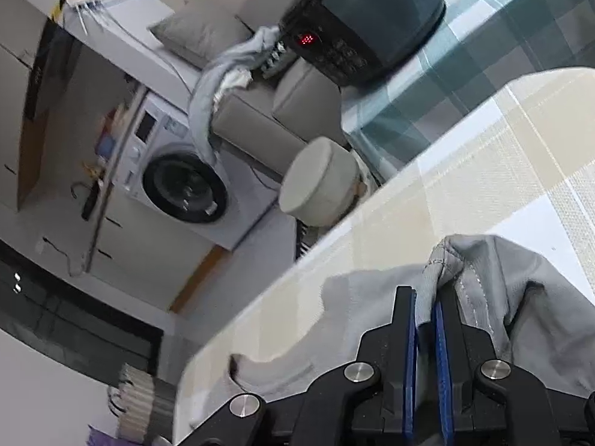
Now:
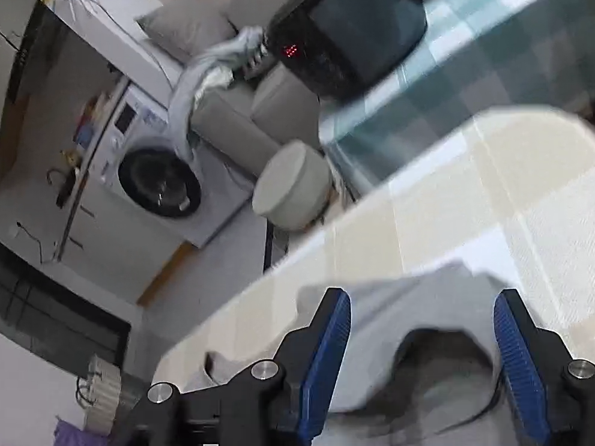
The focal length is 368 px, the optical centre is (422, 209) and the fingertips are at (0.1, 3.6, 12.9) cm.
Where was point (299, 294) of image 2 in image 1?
[325, 287]
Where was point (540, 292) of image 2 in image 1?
out of view
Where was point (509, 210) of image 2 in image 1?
[555, 177]
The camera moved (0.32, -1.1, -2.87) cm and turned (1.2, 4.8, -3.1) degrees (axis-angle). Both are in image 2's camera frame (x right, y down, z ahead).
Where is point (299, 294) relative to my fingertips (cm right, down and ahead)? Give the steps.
Same point in image 1: (325, 287)
Lens distortion: too large to triangulate
Estimated depth ≈ 28.7 cm
Right of the camera ≈ -10.2 cm
Down from the camera ≈ 7.0 cm
From the fingertips = (right, down, depth) − fingertips = (-10.2, 7.0, 28.7) − (0.1, 3.6, 12.9) = (-10.3, 3.4, 15.8) cm
Would closing now pinch that exact spot? no
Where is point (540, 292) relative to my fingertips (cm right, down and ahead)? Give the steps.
Same point in image 1: out of view, so can't triangulate
Estimated depth ≈ 18.6 cm
Right of the camera ≈ 6.3 cm
Down from the camera ≈ 4.4 cm
From the fingertips = (right, down, depth) − fingertips = (6.3, 4.4, 18.6) − (0.1, 3.6, 12.9) = (6.2, 0.8, 5.7) cm
Would closing now pinch that exact spot? no
